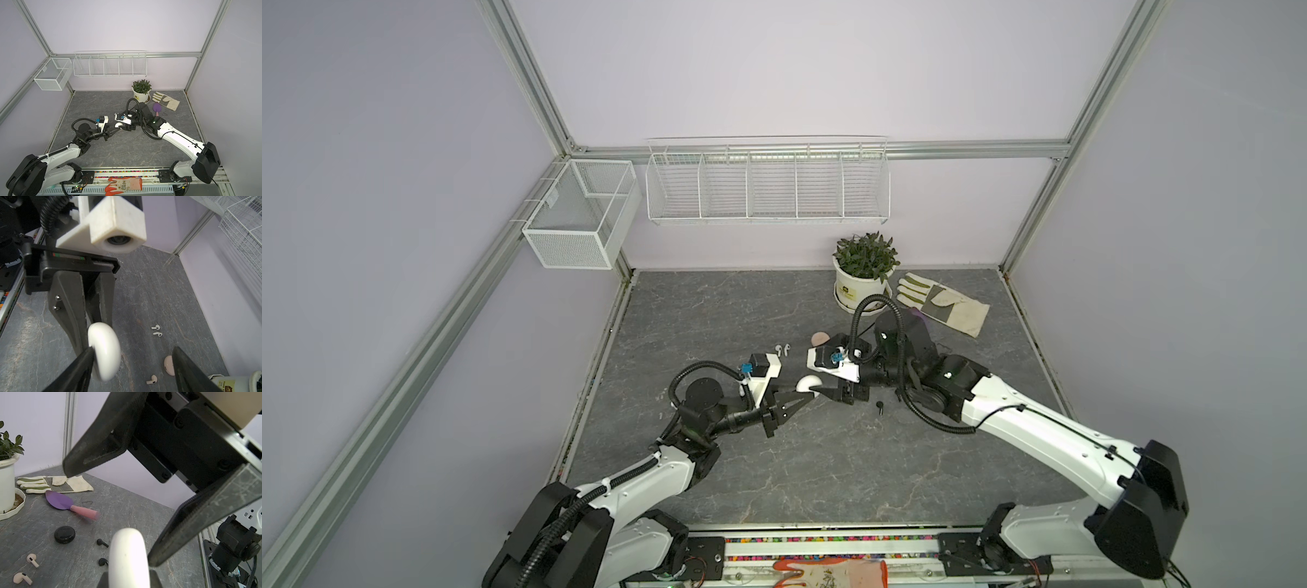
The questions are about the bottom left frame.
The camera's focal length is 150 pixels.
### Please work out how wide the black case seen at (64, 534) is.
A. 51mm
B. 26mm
A

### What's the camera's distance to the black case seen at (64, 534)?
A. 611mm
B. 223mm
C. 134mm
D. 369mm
D

